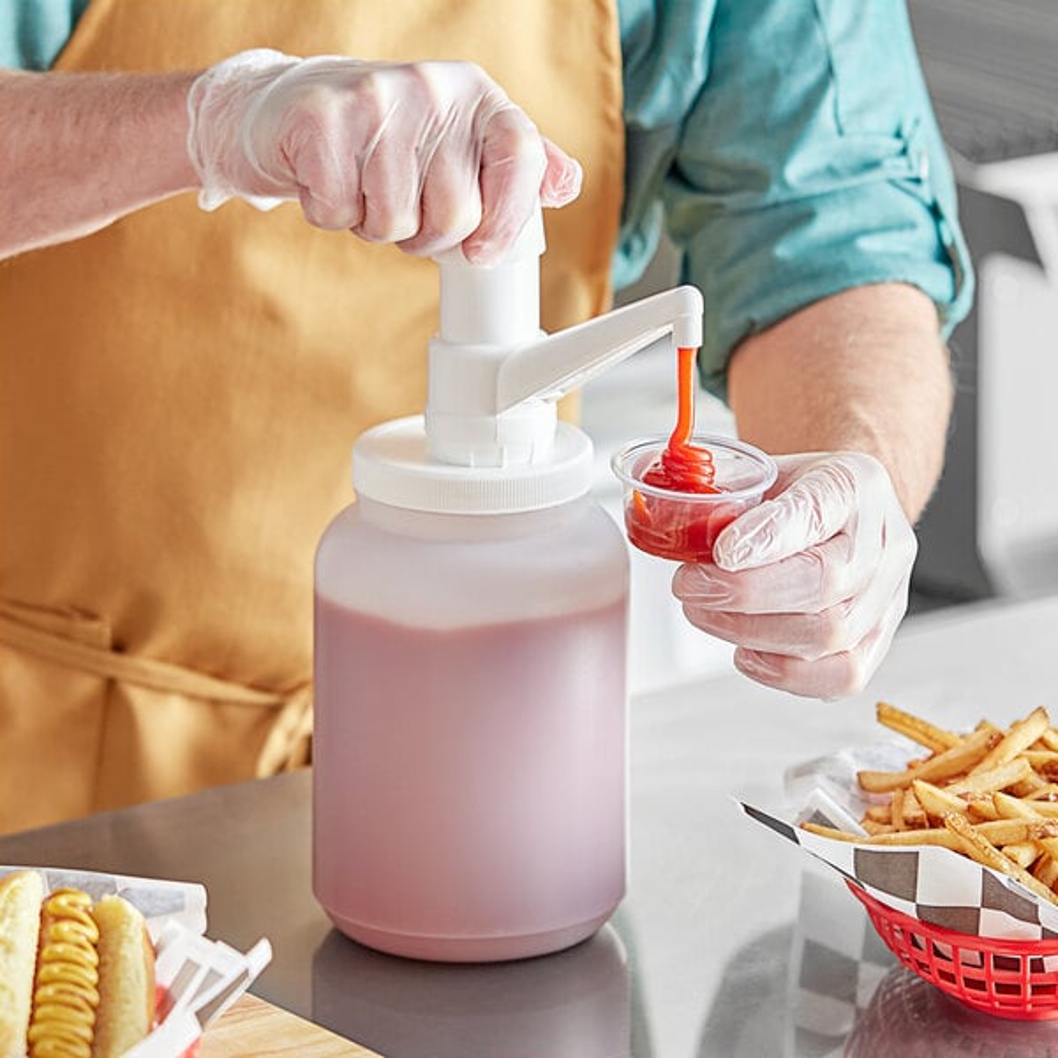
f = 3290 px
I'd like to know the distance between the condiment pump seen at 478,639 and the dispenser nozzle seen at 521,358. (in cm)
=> 13.4
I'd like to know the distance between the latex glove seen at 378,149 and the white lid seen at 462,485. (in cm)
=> 16.3
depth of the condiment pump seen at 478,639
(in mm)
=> 1563
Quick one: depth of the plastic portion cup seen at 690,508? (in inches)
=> 60.7
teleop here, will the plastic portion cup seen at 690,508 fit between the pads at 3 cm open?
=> No.
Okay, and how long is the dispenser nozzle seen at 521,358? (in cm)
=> 14.0
